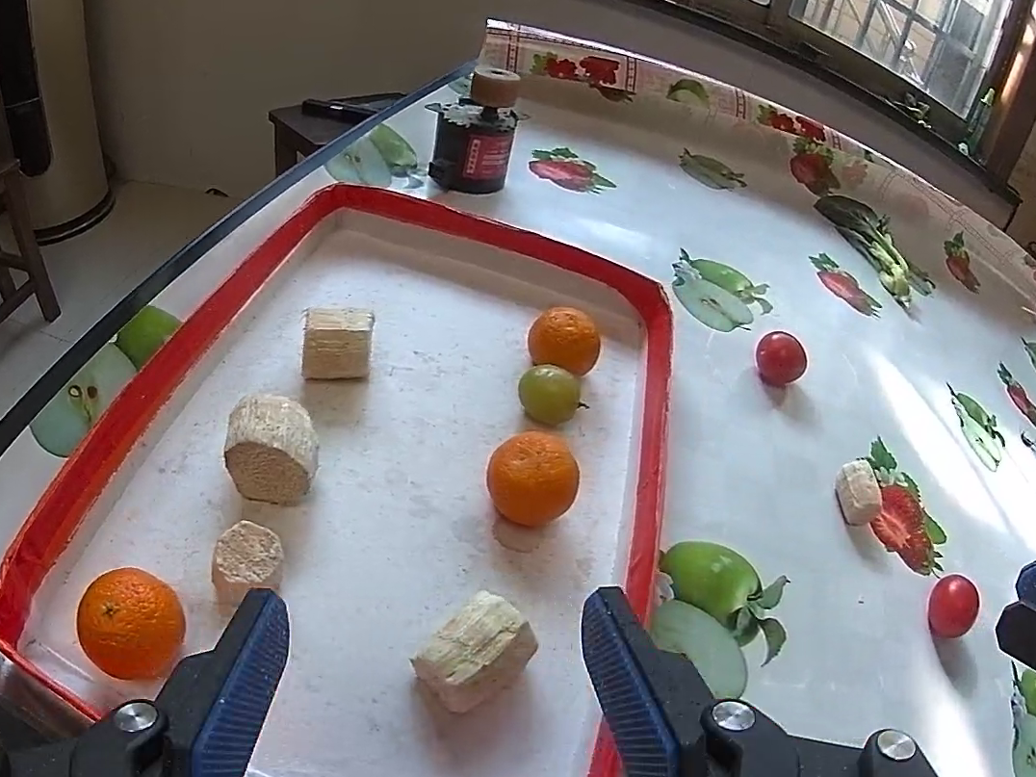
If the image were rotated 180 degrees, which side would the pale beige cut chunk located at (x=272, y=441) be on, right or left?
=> right
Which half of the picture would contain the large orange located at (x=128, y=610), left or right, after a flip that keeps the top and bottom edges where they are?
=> right
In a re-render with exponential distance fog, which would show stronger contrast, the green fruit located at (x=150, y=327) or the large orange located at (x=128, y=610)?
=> the large orange
